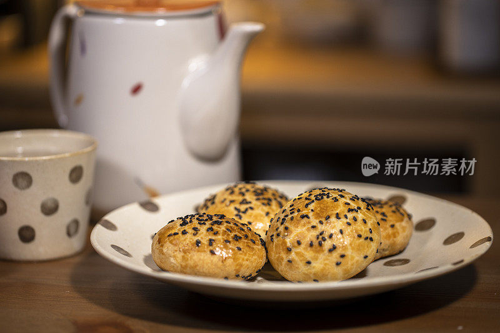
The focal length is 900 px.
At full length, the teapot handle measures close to 9 centimetres.
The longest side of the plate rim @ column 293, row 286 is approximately 19 centimetres.
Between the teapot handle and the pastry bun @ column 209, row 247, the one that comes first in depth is the pastry bun.
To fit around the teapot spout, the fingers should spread 4 centimetres.
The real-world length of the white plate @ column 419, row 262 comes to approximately 23 centimetres.
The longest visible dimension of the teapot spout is 10 centimetres.
